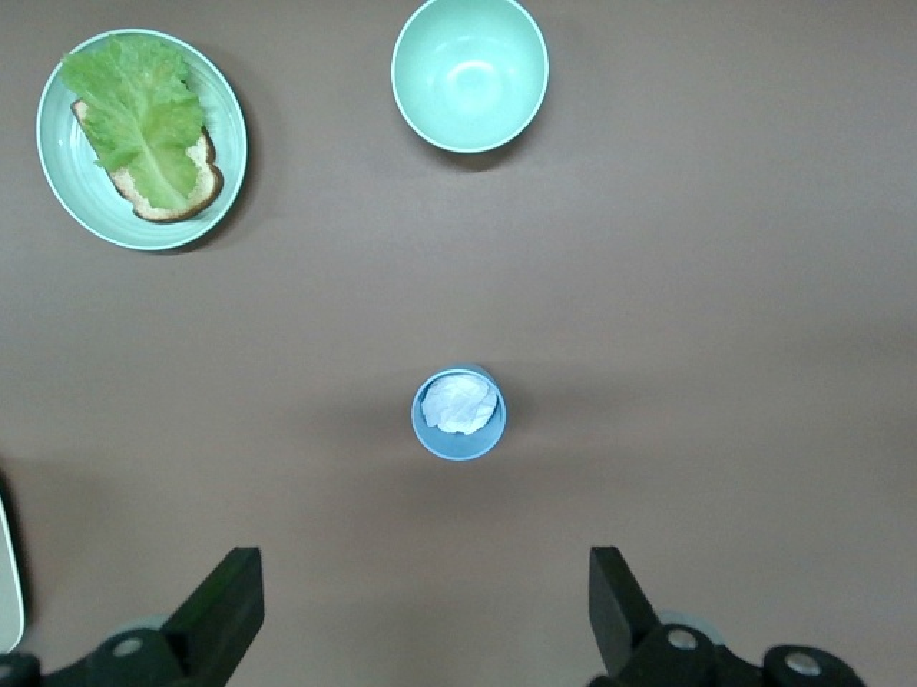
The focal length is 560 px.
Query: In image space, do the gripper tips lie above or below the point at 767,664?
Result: The gripper tips appear above the point at 767,664 in the 2D image.
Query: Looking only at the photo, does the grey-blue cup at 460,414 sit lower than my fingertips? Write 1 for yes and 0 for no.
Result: 0.
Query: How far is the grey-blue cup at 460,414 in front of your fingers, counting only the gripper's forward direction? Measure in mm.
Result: Roughly 363 mm ahead of the tips.
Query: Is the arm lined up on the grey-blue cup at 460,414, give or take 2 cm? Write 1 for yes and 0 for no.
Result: 0
